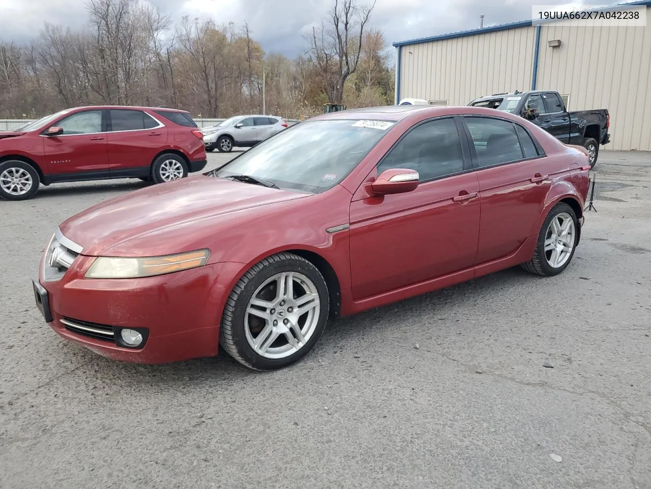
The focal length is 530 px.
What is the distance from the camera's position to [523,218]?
4.38 metres

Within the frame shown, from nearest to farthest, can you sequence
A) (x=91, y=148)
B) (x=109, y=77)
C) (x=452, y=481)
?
(x=452, y=481)
(x=91, y=148)
(x=109, y=77)

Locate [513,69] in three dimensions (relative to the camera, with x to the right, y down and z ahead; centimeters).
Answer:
(843, -783, 2378)

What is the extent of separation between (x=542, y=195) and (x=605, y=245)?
2199 millimetres

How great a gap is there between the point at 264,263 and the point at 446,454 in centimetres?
134

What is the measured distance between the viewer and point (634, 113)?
21.0m

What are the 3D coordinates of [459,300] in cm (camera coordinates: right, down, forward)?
(108, 45, 429)

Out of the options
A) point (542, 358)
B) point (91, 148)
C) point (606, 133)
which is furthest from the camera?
point (606, 133)

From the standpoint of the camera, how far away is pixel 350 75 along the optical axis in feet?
168

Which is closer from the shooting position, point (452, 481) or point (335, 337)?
point (452, 481)

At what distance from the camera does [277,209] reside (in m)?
3.11

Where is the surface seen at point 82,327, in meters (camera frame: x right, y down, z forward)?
(-1.30, 0.45, 2.85)

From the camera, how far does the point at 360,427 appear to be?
8.34ft

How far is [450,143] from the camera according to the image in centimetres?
401

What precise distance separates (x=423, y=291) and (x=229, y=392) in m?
1.61

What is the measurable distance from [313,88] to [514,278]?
160 ft

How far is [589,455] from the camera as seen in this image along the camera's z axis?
2.33 metres

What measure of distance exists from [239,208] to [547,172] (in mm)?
2862

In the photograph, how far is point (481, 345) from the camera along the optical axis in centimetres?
346

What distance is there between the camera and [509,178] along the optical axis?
423cm

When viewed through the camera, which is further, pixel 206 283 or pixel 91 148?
pixel 91 148

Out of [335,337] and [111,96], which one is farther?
[111,96]

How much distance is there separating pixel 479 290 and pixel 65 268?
3.19m
